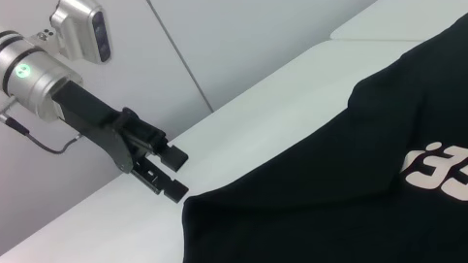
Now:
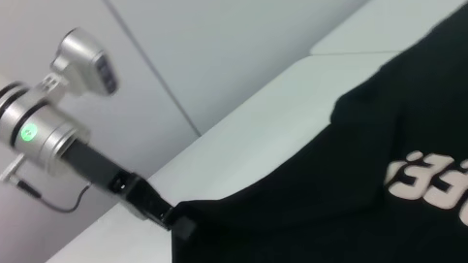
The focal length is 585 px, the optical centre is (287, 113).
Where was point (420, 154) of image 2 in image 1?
[439, 145]
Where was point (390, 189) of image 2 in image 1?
[407, 178]
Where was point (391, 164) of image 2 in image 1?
[409, 153]
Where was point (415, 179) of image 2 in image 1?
[433, 169]
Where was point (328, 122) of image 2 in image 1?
[346, 106]
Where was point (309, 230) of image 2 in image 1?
[320, 212]
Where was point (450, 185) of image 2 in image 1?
out of view
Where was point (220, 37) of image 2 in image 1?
[240, 14]
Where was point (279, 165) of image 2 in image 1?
[292, 146]
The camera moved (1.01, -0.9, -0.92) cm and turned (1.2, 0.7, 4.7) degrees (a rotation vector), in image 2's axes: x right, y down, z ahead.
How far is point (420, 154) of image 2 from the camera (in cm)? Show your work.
In image 1: (439, 145)
Lens distortion: small
Corrected for the turn = (439, 145) rotated by (-1.2, -0.7, -4.7) degrees = (434, 145)
Shift in x = 434 − 420 = 14 px
Pixels from centre = 434 − 287 = 147 px
Depth = (focal length × move right − pixels from centre × move ahead) ÷ shift = (585 × 1.01 − 147 × (-0.92)) ÷ 14 = (590.85 − (-135.24)) ÷ 14 = 726.09 ÷ 14 = 51.9 cm
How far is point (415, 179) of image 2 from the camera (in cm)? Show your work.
In image 1: (433, 169)
Lens distortion: small
Corrected for the turn = (433, 169) rotated by (-1.2, -0.7, -4.7) degrees = (430, 169)
Shift in x = 430 − 415 = 15 px
Pixels from centre = 430 − 287 = 143 px
Depth = (focal length × move right − pixels from centre × move ahead) ÷ shift = (585 × 1.01 − 143 × (-0.92)) ÷ 15 = (590.85 − (-131.56)) ÷ 15 = 722.41 ÷ 15 = 48.2 cm
